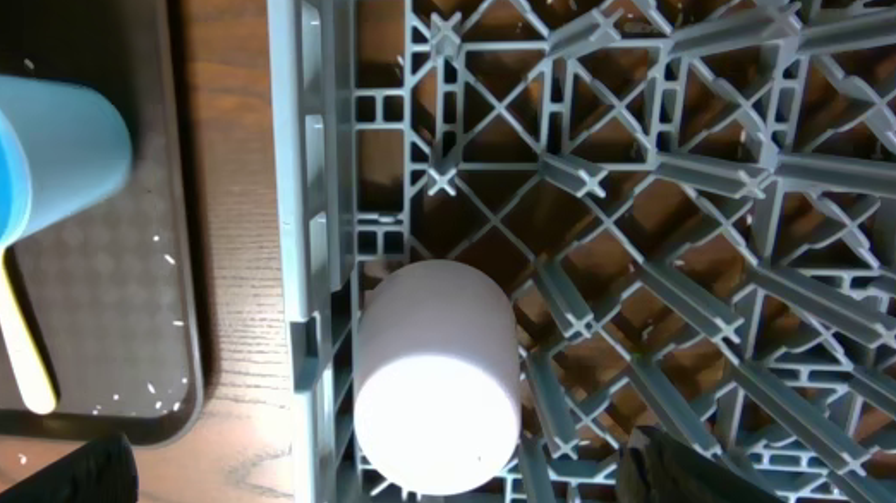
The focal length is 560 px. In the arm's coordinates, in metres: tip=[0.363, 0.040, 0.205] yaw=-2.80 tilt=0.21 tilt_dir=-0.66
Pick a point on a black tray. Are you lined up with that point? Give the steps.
Black tray: pixel (66, 24)
Spot straight below the gripper: (410, 263)
Offset right in the image ≈ -0.187 m
Offset up in the image ≈ 0.112 m
Image right, in the arm's axes = (cos(yaw), sin(yaw)) = (cos(-2.80), sin(-2.80)) = (-0.942, -0.335)
Image up, in the arm's axes = (-sin(yaw), cos(yaw)) = (0.335, -0.942)
Move = offset right × image right + offset up × image up = -0.187 × (-0.942, -0.335) + 0.112 × (0.335, -0.942) = (0.214, -0.043) m
New position = tip + move = (0.363, 0.040) + (0.214, -0.043) = (0.577, -0.003) m
Distance to move = √(0.214² + (-0.043)²) = 0.218 m
Lined up (within 0.02 m)? 0.218 ≥ 0.02, so no
